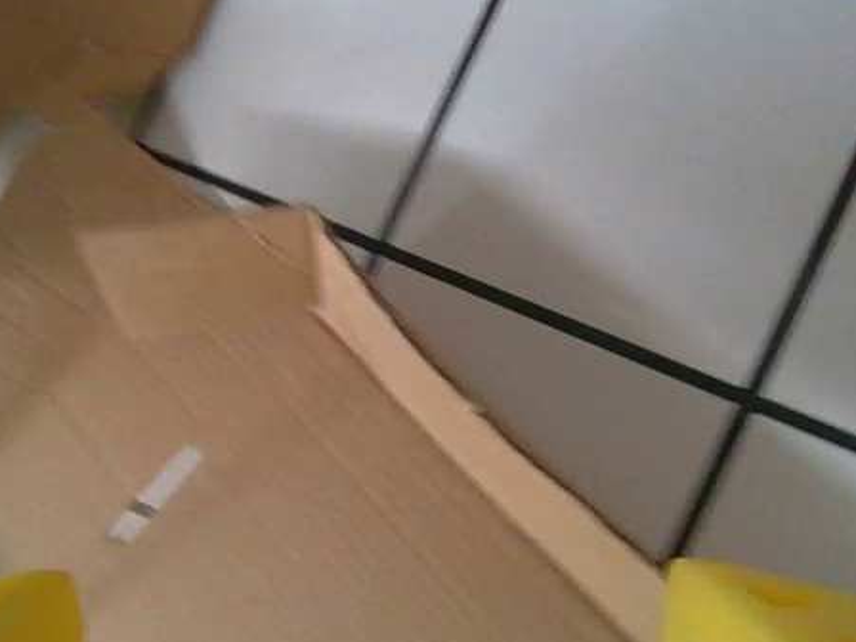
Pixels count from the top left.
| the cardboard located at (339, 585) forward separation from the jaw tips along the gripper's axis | 0.080m |
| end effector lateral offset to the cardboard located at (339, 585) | left by 0.005m |
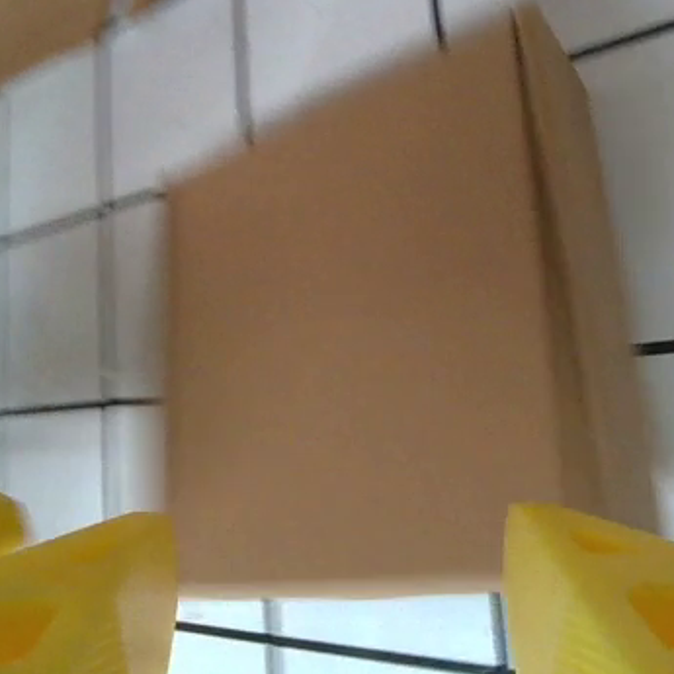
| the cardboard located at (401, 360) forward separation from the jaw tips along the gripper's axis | 0.107m |
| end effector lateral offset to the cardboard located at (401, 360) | right by 0.019m |
